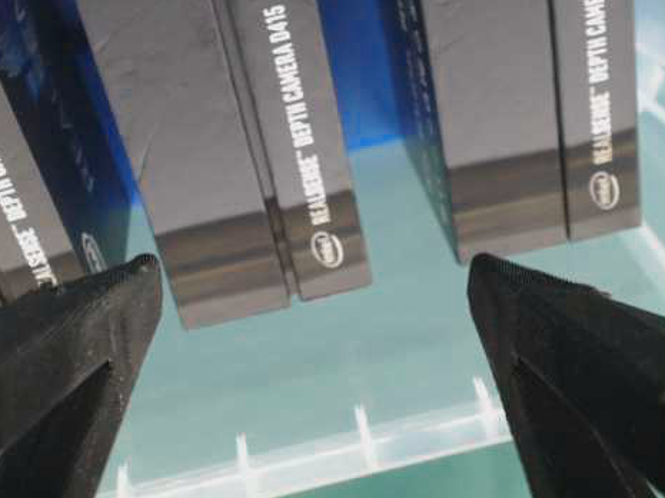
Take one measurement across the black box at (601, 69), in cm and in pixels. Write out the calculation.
True size ≈ 1.9 cm
Opposite edges: (558, 73), (633, 67)
Size in the image = √((633 - 558)² + (73 - 67)²) = 75 px
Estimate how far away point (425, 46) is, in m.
0.224
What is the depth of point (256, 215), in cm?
23.9
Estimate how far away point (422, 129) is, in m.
0.259
